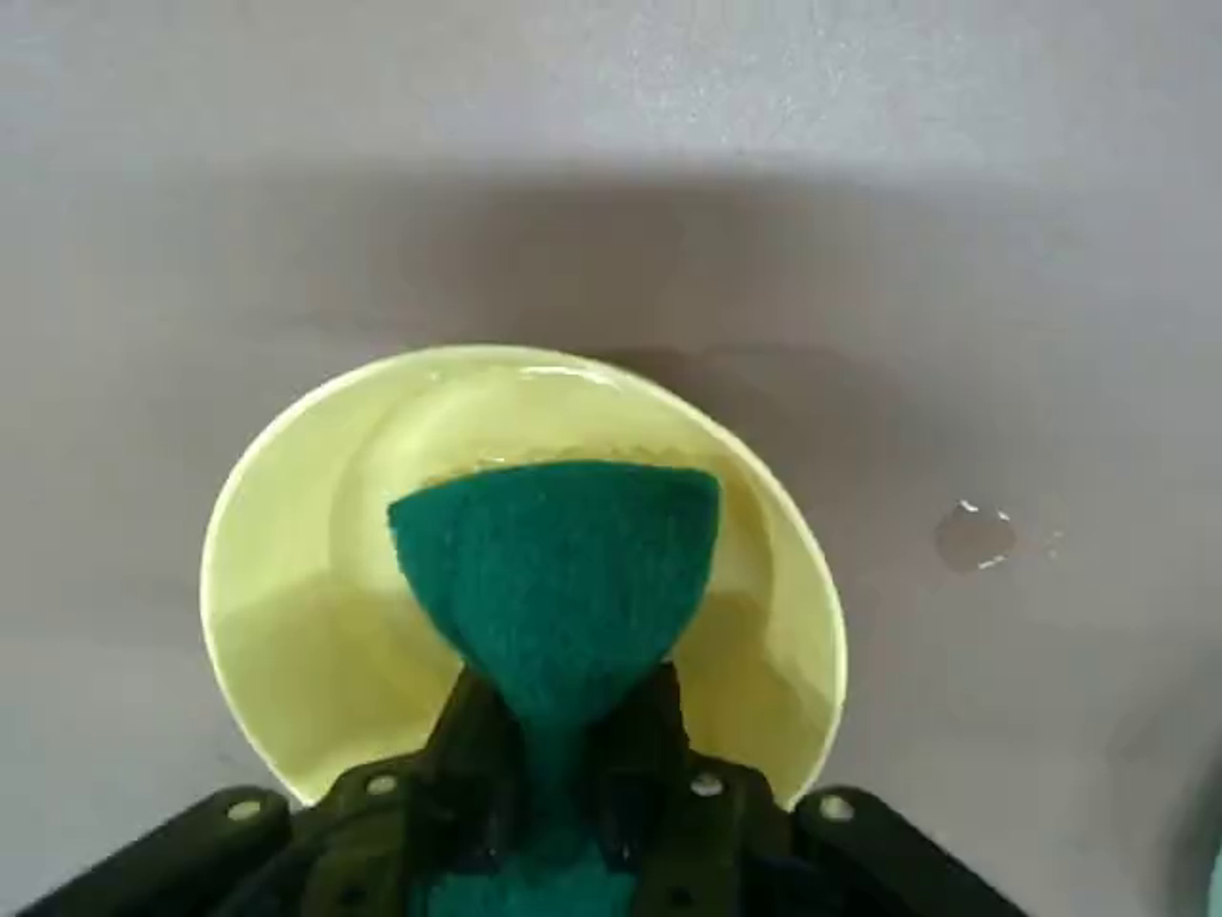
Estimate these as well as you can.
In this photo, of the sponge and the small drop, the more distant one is the small drop.
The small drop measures 0.7 inches across.
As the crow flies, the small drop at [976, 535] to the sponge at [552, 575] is 3.9 inches.
